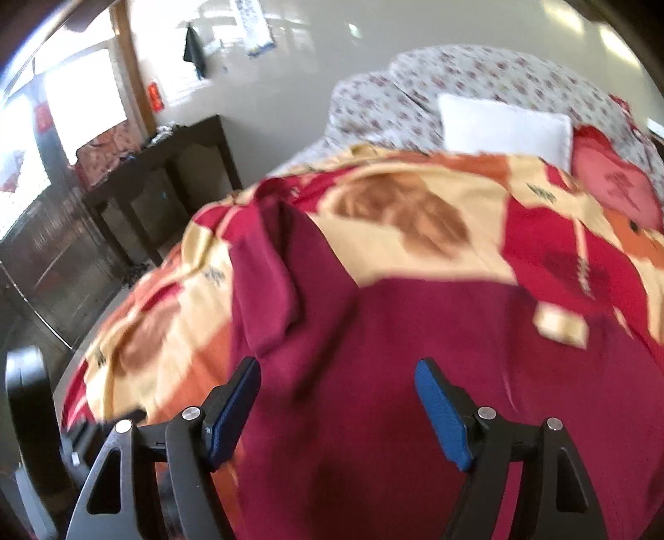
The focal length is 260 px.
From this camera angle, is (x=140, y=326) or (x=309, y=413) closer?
(x=309, y=413)

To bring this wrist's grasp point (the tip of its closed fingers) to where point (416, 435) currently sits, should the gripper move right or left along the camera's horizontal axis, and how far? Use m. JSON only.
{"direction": "right", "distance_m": 0.055}

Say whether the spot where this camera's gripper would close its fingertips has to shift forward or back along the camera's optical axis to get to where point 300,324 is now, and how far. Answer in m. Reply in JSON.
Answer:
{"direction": "forward", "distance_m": 0.063}

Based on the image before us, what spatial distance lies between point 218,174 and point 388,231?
5.857ft

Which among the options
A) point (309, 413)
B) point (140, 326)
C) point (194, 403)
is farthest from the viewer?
point (140, 326)

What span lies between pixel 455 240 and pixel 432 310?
102mm

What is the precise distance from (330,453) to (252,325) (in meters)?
0.128

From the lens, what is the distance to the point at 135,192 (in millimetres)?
960

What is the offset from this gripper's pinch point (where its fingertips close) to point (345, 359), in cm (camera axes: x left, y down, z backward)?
(-0.8, 1.3, -6.5)

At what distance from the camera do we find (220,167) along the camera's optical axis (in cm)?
151.5

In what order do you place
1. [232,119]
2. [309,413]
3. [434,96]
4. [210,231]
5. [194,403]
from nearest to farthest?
[309,413] → [194,403] → [210,231] → [434,96] → [232,119]

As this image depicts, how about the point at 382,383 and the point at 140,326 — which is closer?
the point at 382,383

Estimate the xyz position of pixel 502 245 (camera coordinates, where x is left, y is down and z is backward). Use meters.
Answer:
(-0.215, -0.064, -0.272)

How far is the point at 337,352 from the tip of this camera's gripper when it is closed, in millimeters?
69

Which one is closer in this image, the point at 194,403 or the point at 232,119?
the point at 194,403

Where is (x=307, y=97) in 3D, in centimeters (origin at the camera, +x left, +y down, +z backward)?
(13.2, -98.6, -99.7)

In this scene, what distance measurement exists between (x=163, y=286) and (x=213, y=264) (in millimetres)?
92

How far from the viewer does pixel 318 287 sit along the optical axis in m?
0.200

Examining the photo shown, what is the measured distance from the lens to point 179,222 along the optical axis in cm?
198.5

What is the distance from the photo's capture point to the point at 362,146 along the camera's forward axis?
0.619 meters

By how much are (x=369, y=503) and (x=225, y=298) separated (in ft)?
0.813

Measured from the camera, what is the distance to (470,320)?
0.169 metres

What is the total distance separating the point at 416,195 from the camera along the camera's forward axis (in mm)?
307

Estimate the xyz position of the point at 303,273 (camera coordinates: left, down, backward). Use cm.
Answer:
(2.4, -1.7, -20.5)

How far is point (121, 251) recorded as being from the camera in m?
1.486

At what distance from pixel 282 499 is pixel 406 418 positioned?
0.329 ft

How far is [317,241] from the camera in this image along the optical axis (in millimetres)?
230
